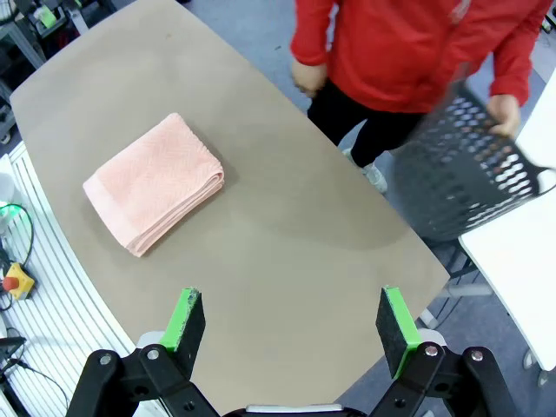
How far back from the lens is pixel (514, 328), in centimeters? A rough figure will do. 149 centimeters
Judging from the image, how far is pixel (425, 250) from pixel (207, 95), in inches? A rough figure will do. 24 inches
